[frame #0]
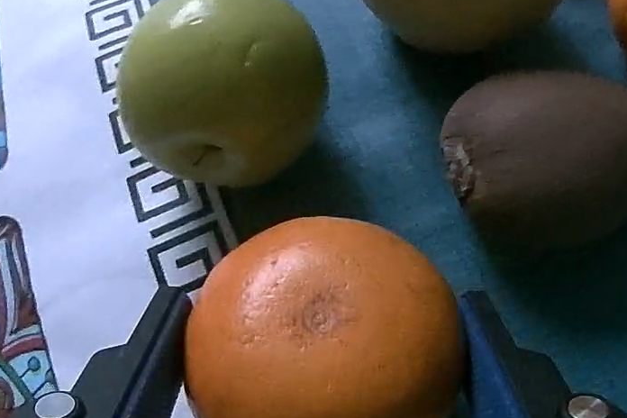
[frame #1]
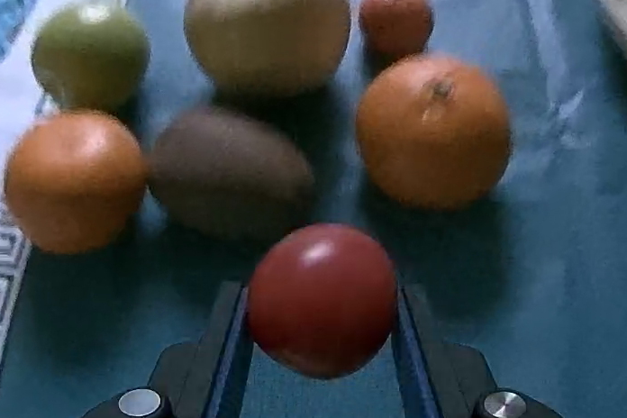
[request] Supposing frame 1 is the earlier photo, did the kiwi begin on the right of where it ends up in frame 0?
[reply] No
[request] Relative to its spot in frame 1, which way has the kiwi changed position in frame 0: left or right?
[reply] Right
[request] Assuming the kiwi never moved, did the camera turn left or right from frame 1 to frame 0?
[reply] Left
